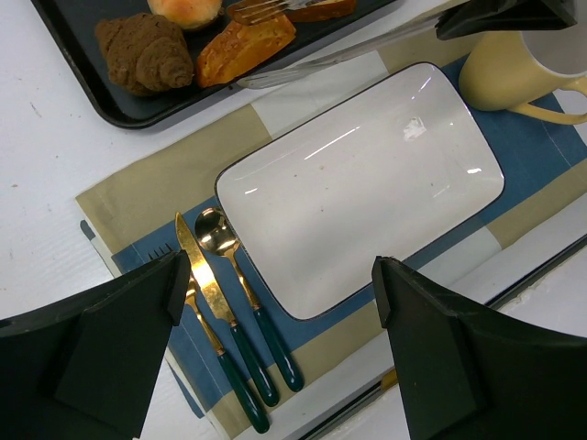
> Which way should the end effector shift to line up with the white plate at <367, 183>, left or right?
right
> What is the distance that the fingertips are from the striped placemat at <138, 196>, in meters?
0.225
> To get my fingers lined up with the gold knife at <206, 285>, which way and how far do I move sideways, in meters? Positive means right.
-0.074
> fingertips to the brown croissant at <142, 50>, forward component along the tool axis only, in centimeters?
20.9
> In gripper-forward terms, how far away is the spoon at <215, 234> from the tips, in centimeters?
11.6
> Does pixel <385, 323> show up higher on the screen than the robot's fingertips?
no
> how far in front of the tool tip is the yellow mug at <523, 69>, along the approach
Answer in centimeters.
19.9
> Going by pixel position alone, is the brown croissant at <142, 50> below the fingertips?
no
